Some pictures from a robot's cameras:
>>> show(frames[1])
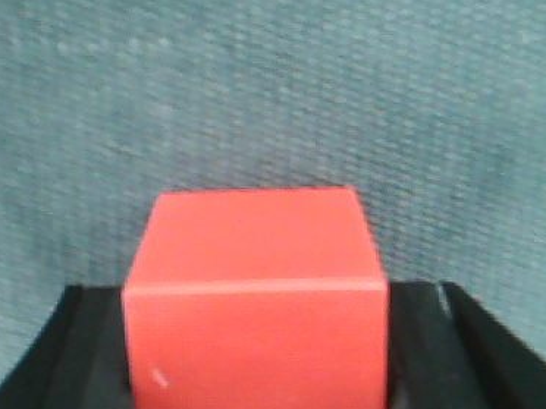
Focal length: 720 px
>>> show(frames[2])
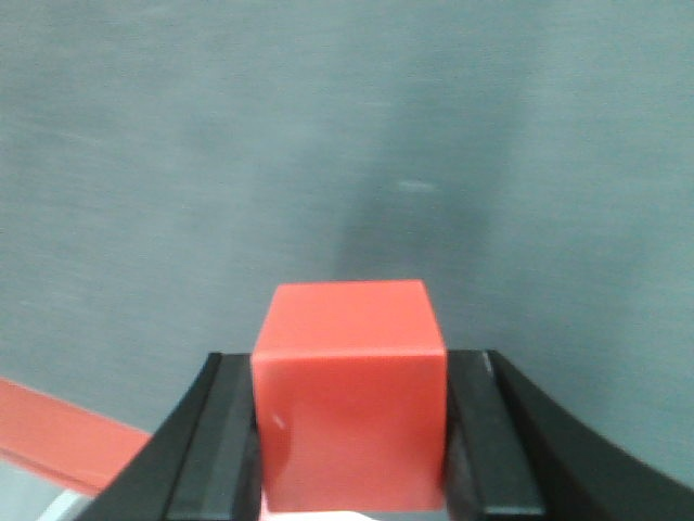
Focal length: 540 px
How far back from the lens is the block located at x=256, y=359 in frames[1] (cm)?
Approximately 9.7 centimeters
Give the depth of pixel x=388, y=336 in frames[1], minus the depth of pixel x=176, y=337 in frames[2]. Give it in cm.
-13.2 centimeters
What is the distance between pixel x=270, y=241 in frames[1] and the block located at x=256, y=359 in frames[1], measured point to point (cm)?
Approximately 1.7 centimeters
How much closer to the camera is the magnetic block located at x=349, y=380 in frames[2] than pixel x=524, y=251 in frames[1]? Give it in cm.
2.7 centimeters
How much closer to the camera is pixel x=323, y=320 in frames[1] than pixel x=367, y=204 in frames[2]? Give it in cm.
14.1 centimeters
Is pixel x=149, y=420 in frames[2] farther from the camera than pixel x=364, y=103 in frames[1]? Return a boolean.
True
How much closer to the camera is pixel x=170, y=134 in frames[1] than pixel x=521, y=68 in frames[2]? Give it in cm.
12.1 centimeters
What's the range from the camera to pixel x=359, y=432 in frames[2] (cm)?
Approximately 10.0 centimeters
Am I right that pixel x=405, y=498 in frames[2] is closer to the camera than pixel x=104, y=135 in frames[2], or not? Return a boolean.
True
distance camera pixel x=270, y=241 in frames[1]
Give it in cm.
Approximately 10.4 centimeters
